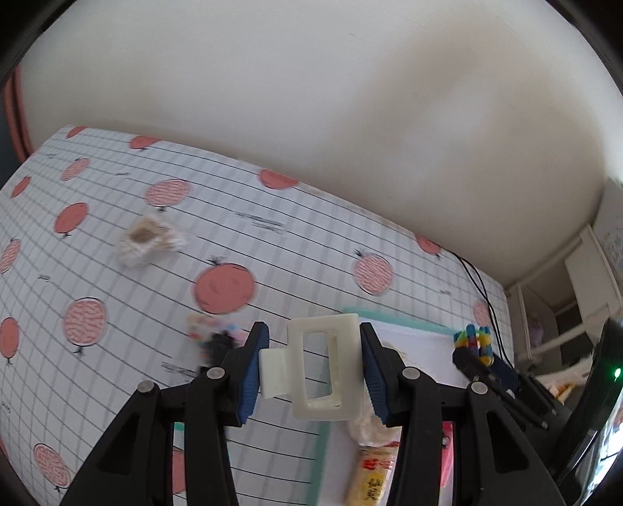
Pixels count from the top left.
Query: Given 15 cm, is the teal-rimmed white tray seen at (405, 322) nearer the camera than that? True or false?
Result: False
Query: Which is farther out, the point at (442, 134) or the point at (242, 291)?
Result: The point at (442, 134)
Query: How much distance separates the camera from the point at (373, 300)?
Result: 30.7 cm
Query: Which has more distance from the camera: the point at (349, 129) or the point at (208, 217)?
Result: The point at (349, 129)
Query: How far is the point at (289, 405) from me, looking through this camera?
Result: 21.1 cm
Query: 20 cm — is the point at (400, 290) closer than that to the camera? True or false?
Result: False
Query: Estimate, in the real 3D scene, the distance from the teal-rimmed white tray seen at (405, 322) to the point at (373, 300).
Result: 5.3 cm
